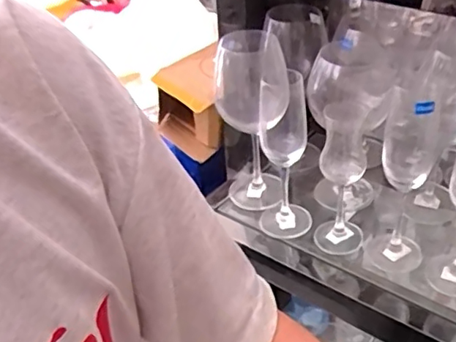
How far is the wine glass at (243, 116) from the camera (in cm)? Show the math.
Opposite edges: (252, 29), (252, 211)
True size: about 24.4 cm
Size in pixels = 211 - 29 = 182 px
Focal length: about 550 px
Depth = focal length * true size / size in pixels = 550 * 24.4 / 182 = 73.7 cm
